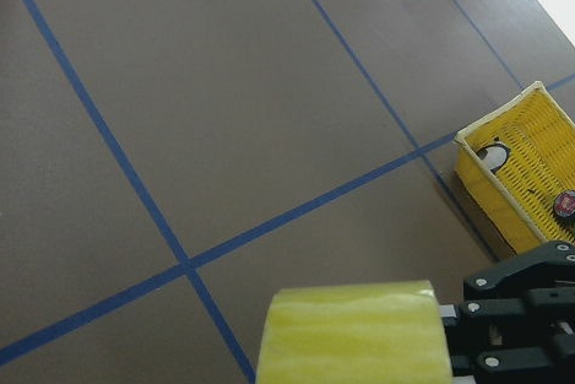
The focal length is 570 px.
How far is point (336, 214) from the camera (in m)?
0.61
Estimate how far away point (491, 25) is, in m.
1.12
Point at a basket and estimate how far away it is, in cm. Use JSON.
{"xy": [552, 160], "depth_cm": 90.4}
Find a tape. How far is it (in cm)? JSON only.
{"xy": [356, 378], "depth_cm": 17.1}
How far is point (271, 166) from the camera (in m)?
0.59
